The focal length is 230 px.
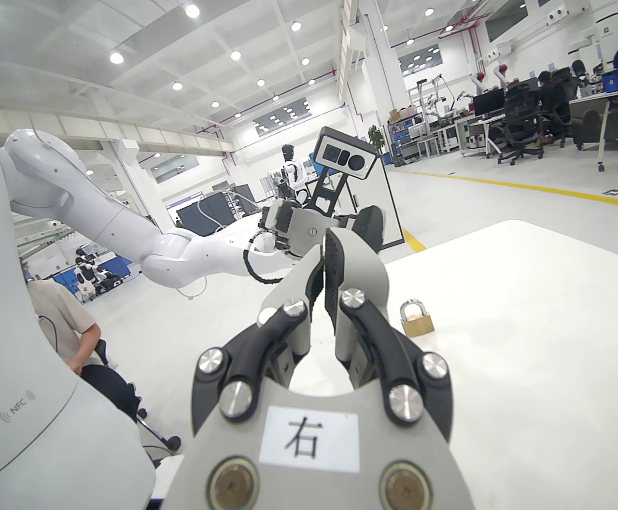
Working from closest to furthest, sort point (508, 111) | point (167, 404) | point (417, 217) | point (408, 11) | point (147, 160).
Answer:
point (167, 404)
point (417, 217)
point (508, 111)
point (408, 11)
point (147, 160)

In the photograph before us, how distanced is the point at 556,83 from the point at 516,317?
15.701 ft

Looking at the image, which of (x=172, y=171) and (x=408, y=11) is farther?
(x=172, y=171)

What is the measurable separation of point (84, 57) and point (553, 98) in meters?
6.906

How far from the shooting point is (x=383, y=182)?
2.005 metres

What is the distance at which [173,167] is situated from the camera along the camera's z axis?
588.8cm

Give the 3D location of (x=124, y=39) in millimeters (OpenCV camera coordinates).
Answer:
(-2750, -2951, 2965)

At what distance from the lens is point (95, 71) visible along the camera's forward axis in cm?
322.9

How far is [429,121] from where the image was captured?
5345mm

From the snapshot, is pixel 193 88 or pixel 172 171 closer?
pixel 193 88

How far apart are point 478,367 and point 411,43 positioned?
806.2cm

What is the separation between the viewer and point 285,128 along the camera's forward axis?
6.271 m

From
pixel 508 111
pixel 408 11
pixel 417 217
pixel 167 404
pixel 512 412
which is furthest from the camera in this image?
pixel 408 11

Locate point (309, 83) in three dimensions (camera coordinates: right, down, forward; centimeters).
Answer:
(-12.1, -427.3, 603.6)

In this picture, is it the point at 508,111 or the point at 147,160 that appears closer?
the point at 508,111

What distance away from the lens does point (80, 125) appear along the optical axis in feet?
12.234

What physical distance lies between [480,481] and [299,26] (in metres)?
5.807

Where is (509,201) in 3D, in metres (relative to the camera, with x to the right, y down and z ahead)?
(2.054, -0.452, 2.375)

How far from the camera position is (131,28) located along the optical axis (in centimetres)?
285.9

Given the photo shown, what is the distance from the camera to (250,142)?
21.045 feet

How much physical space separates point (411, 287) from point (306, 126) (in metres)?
6.710

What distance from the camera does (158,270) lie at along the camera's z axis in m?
0.402

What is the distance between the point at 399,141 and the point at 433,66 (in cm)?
256.7
